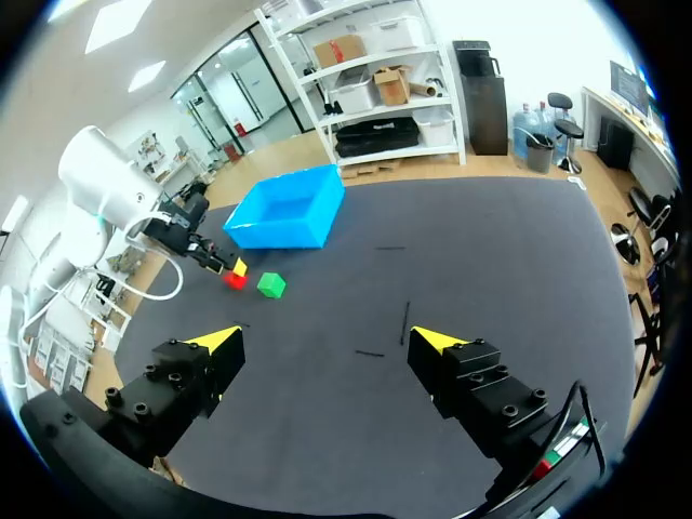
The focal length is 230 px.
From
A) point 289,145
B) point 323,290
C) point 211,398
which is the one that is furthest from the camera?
point 289,145

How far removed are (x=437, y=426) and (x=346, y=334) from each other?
0.163 m

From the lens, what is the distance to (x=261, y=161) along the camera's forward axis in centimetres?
323.8

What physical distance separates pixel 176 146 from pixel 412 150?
4535 mm

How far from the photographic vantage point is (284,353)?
0.963 ft

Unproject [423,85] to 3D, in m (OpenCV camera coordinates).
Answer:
(0.650, -1.215, 1.250)

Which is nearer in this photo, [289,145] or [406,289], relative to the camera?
[406,289]

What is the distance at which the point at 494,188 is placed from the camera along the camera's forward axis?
337 mm

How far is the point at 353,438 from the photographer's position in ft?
0.616

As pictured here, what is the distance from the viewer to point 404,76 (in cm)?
121.7

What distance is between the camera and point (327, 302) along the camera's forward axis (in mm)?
327

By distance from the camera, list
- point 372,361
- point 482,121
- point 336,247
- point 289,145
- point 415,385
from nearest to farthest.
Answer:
point 415,385 → point 372,361 → point 336,247 → point 482,121 → point 289,145

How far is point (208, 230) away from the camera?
0.653 meters

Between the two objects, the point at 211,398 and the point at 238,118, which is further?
the point at 238,118

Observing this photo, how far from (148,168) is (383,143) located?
438.5 centimetres

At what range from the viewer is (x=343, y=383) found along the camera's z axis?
23.8 centimetres

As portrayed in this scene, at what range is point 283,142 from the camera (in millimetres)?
3506

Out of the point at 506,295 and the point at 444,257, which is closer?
the point at 506,295

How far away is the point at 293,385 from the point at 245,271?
0.261 m

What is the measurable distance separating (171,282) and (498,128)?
2.194m

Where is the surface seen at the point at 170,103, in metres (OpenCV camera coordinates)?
(-3.494, -3.187, 3.139)

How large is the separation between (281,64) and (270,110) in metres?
0.913

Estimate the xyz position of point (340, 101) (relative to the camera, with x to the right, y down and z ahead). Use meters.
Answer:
(0.044, -1.120, 1.429)
